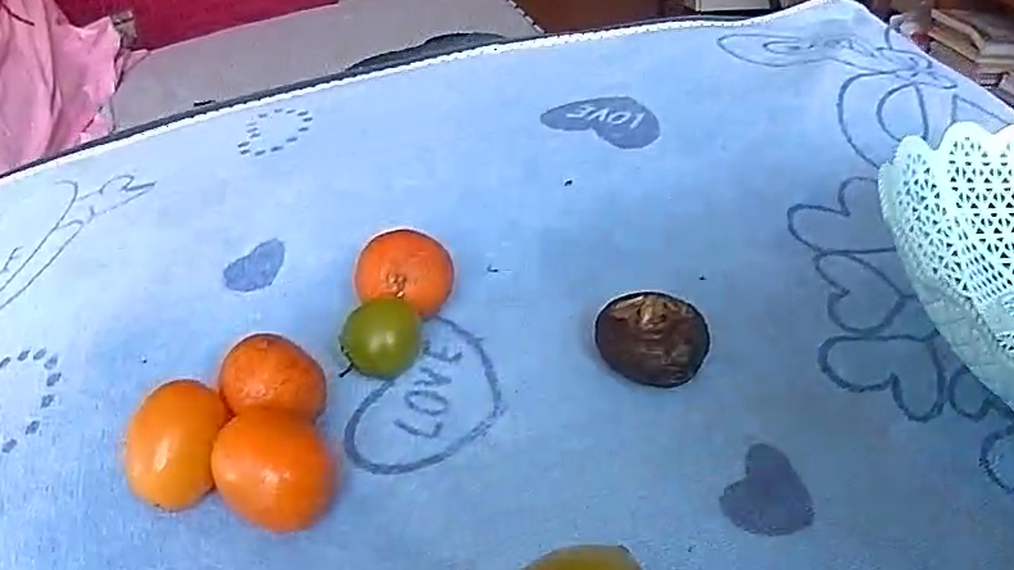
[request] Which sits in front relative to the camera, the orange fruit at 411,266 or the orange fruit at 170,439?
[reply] The orange fruit at 170,439
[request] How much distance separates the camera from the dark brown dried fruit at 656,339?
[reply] 27.8 cm
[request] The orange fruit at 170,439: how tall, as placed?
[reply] 3.2 cm
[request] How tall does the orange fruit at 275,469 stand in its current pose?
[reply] 3.1 cm
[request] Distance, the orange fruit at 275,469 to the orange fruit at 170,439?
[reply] 4.2 cm
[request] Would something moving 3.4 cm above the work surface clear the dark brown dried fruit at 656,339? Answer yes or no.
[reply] Yes
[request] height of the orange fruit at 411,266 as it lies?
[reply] 3.1 cm
